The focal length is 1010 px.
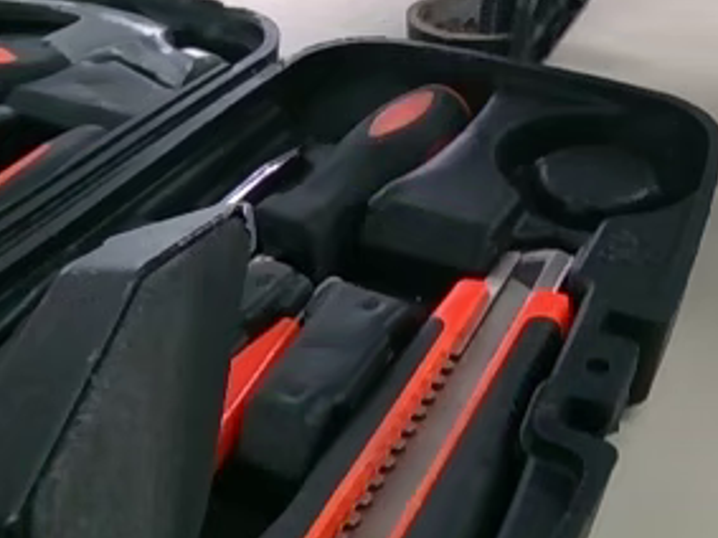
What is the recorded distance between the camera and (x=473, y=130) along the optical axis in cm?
27.2

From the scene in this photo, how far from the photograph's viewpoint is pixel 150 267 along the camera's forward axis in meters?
0.08

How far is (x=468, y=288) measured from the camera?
0.23 meters

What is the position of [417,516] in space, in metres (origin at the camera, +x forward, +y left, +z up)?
(0.180, -0.011, -0.043)

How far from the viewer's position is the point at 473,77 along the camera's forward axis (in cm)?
29.9

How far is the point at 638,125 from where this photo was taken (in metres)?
0.28

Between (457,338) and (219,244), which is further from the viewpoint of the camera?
(457,338)

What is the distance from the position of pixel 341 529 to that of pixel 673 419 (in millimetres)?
78

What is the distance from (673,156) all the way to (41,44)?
199mm

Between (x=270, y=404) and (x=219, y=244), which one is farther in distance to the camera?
(x=270, y=404)

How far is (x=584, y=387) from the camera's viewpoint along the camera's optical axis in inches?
7.54

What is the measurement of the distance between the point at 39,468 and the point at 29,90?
25.7 centimetres

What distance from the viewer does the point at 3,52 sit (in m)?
0.32

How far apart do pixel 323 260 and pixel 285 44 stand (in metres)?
0.16

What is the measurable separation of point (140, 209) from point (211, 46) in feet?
0.35

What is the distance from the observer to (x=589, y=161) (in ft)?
0.88

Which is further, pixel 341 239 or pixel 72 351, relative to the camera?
pixel 341 239

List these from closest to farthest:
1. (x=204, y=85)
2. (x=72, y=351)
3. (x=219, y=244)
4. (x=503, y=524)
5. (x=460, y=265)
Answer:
1. (x=72, y=351)
2. (x=219, y=244)
3. (x=503, y=524)
4. (x=460, y=265)
5. (x=204, y=85)

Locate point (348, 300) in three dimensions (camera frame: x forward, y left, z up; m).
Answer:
(0.217, 0.002, -0.007)

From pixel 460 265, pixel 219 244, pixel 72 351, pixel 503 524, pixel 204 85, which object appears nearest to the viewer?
pixel 72 351

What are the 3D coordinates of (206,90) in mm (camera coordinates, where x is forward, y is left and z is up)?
(290, 42, 51)

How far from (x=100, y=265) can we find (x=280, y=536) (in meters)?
0.10

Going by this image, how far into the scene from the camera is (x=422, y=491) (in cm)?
18.4
